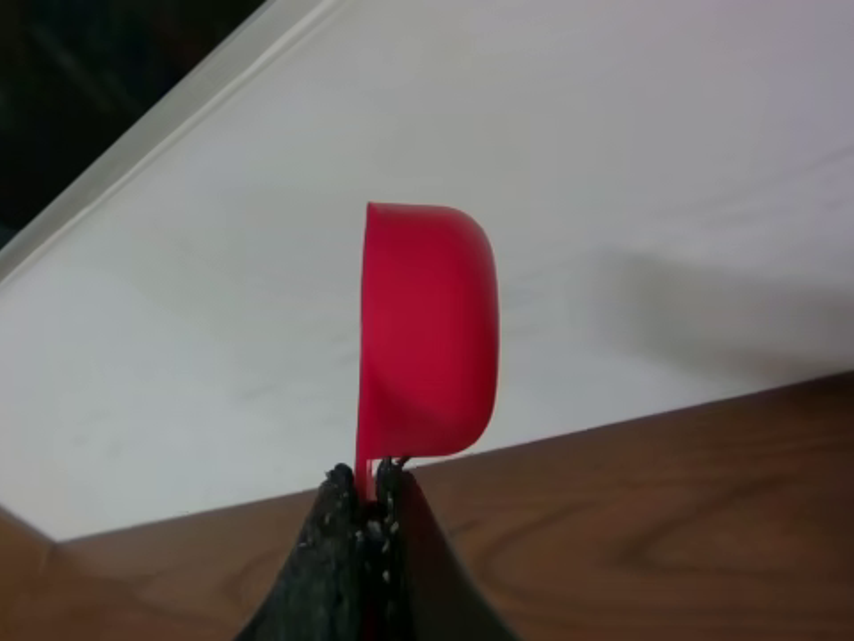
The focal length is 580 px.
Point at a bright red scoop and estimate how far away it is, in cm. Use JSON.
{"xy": [427, 353], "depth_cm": 9.7}
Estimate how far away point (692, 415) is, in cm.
40.7
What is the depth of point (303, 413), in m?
0.539
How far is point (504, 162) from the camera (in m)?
0.332
